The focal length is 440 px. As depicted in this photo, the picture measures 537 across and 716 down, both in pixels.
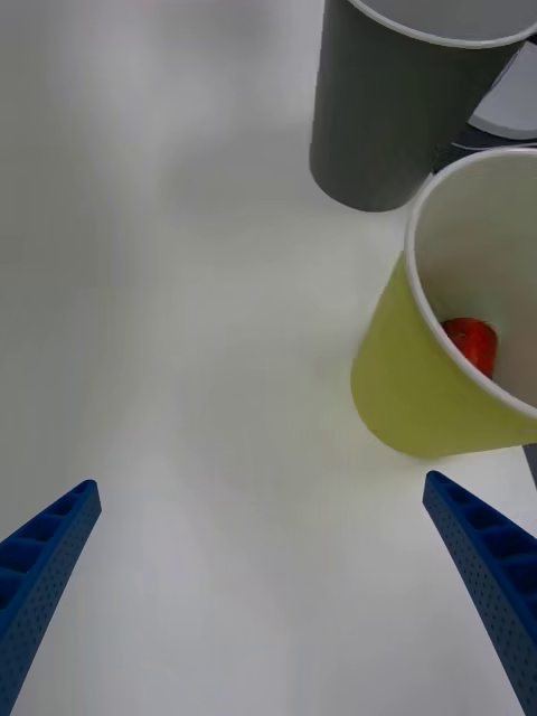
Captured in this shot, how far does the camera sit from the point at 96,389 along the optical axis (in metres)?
0.449

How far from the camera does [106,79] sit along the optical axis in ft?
2.043

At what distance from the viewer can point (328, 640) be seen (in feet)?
1.255

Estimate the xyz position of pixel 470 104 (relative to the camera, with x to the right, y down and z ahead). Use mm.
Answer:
(206, -256, 433)

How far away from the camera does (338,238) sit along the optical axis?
1.817 ft

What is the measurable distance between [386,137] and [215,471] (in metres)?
0.389

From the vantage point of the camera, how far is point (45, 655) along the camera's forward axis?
0.357 meters

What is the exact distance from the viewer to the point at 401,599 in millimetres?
399

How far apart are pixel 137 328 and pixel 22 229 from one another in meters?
0.190

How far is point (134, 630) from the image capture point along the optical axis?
37.2 cm

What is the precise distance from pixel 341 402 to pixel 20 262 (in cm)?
39.3

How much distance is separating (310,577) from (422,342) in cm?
25.3

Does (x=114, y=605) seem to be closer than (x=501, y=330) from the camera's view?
Yes

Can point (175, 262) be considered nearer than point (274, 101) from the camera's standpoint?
Yes

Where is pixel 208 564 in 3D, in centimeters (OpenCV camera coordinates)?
(-5.0, 18.4, 39.8)

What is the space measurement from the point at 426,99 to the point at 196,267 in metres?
0.292

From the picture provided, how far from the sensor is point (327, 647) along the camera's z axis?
0.380 m

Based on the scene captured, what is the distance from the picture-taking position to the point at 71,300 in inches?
19.09

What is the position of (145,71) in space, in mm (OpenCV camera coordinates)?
(-174, -427, 639)

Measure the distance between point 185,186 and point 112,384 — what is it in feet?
0.915

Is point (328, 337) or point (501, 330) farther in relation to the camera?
point (328, 337)

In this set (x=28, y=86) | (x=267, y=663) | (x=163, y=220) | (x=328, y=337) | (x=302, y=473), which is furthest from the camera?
(x=28, y=86)

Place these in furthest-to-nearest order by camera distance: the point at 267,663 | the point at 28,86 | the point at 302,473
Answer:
the point at 28,86 → the point at 302,473 → the point at 267,663
